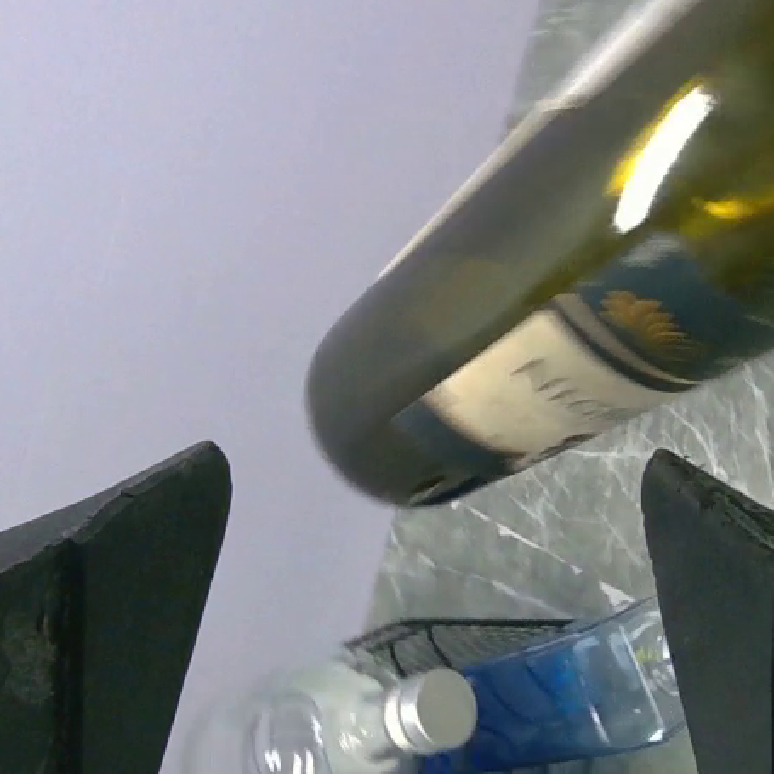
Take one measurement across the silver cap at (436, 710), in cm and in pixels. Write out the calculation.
Real size ≈ 4.1 cm
Endpoints: (385, 717), (474, 706)
Apparent size = √((474 - 385)² + (717 - 706)²) = 90 px
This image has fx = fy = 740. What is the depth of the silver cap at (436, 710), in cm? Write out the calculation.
Depth = focal length × real size / apparent size = 740 × 4.1 / 90 = 33.7 cm
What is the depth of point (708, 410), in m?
0.433
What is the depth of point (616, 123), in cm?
13.2
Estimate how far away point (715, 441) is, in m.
0.424
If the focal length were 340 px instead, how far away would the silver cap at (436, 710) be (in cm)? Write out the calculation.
Depth = focal length × real size / apparent size = 340 × 4.1 / 90 = 15.5 cm
